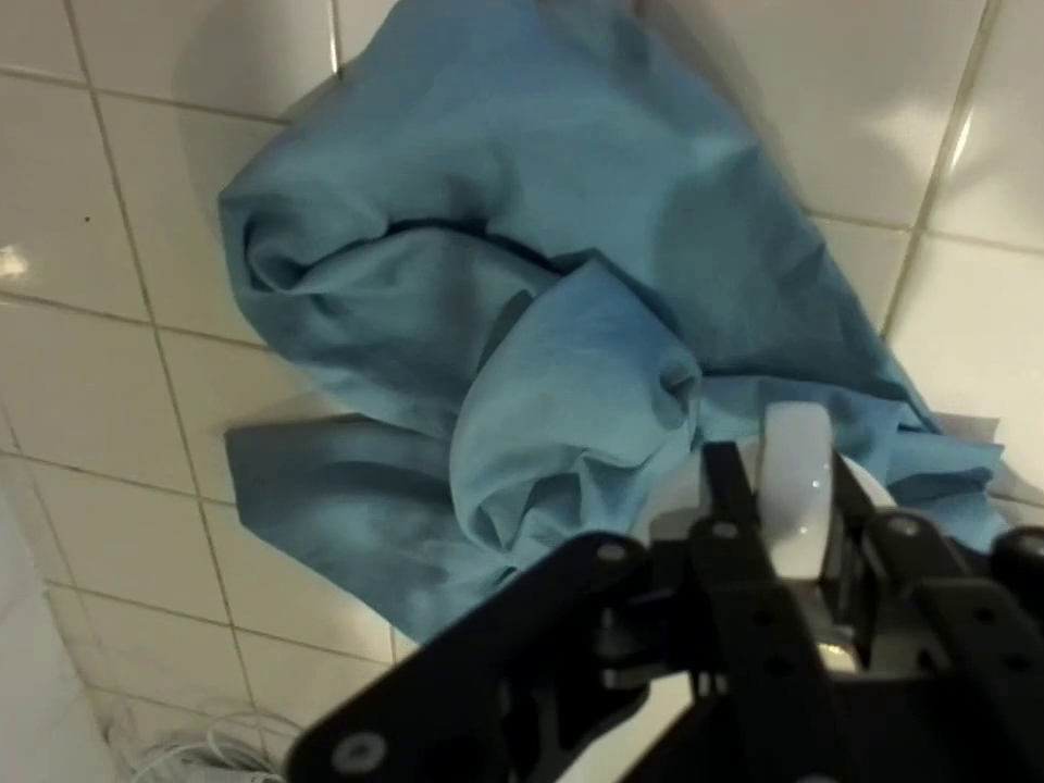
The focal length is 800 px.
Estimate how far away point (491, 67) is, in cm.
24.5
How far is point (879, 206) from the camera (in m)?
0.286
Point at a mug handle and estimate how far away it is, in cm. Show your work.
Position in the image: (796, 488)
Endpoints: (757, 488), (831, 491)
Size in the image = sqrt((831 - 757)^2 + (491 - 488)^2) = 74 px
Real size ≈ 1.3 cm
Depth = focal length * real size / size in the image = 800 * 1.3 / 74 = 14.1 cm
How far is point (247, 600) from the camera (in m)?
0.489
